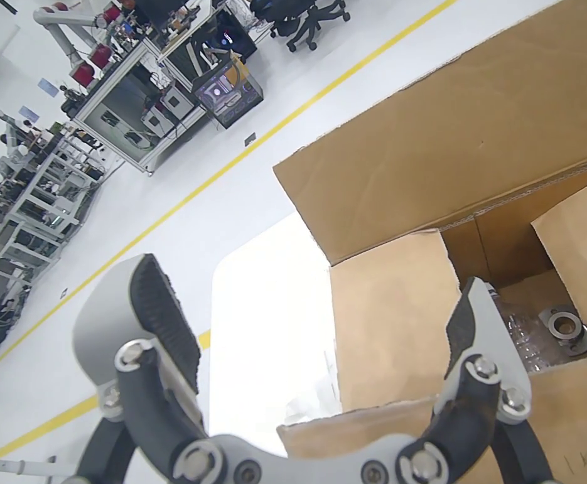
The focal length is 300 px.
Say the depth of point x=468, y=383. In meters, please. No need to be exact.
0.08 m

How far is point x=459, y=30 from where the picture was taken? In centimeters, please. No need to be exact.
173 cm

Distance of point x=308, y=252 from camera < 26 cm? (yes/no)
no

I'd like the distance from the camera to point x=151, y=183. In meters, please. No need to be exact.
3.40 m

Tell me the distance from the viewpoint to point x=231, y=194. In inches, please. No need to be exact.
87 in

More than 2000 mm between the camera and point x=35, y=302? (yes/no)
yes

